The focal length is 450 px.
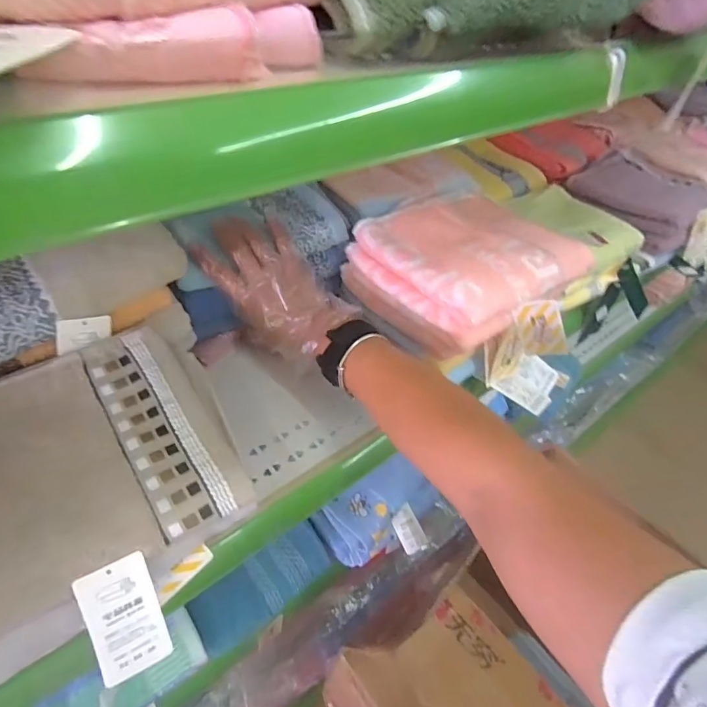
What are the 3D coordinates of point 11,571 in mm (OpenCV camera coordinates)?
(-190, 121, 241)

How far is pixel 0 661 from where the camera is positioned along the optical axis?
24.6 cm

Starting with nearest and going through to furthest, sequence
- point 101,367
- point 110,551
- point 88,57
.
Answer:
point 88,57 < point 110,551 < point 101,367

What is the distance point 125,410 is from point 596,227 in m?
0.607

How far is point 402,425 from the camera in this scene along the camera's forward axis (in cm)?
34.4

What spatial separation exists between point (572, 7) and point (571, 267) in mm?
289

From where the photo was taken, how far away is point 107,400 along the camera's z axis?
1.074ft

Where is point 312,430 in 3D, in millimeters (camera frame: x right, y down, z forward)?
(-41, 74, 440)

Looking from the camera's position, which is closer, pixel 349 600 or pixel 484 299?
pixel 484 299

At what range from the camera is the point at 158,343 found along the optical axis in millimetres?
358

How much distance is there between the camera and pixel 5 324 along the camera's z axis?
1.013 ft

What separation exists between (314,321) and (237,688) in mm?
676

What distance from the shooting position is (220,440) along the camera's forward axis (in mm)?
330

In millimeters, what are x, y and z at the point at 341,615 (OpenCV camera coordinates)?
(-25, 475, 837)

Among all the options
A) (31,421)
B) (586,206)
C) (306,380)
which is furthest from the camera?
(586,206)

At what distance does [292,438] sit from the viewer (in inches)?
16.87

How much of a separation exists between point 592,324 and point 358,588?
0.619m

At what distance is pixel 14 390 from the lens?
30.7 centimetres

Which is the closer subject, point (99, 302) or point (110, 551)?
point (110, 551)

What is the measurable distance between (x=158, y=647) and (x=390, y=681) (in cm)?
38.0

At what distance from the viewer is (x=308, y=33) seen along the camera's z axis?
160 mm

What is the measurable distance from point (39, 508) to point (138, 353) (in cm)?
13.0

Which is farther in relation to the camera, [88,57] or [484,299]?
[484,299]
